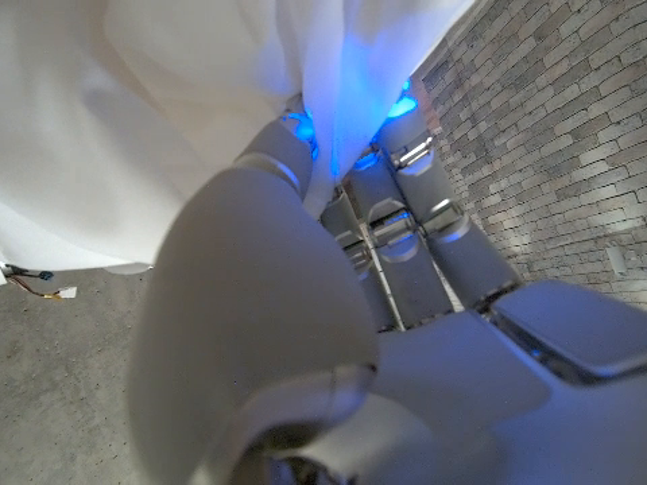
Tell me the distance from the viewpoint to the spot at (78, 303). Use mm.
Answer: 718 millimeters from the camera.
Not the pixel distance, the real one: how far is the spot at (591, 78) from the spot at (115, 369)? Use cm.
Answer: I'd say 108 centimeters.
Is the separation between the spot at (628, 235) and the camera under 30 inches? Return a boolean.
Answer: true
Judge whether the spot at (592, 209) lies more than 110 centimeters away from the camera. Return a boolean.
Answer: false
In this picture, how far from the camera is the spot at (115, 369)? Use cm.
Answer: About 72 centimeters.
